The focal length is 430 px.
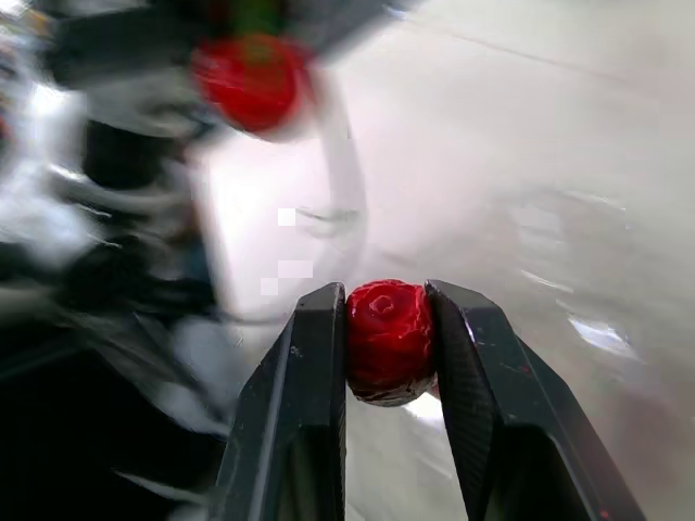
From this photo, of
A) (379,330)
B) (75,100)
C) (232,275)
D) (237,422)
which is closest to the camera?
(237,422)

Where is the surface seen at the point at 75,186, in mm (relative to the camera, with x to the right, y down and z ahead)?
(-156, -44, 243)

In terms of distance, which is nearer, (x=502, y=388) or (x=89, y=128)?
(x=502, y=388)

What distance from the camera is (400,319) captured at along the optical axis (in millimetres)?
84

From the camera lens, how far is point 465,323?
0.238ft

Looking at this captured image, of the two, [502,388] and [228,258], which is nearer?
[502,388]

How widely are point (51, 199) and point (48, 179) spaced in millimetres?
13

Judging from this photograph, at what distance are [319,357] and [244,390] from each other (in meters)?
0.012

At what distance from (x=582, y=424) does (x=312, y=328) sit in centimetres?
4.2

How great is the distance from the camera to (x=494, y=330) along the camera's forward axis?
2.77 inches

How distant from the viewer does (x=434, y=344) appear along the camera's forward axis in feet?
0.282

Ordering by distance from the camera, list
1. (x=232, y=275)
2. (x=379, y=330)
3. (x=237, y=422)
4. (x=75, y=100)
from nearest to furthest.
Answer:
(x=237, y=422) < (x=379, y=330) < (x=75, y=100) < (x=232, y=275)

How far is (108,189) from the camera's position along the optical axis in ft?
0.820

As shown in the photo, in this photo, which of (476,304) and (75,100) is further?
(75,100)

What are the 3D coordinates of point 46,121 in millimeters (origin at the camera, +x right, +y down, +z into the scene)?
(-156, -74, 220)

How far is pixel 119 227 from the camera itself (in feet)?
0.886

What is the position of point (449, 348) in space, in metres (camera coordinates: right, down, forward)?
(0.019, 0.016, 0.080)

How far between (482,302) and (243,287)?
339 millimetres

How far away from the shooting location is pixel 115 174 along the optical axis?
244mm

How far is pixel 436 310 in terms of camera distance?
89mm

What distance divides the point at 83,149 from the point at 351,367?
0.221m

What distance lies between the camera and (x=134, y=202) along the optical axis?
0.264 m
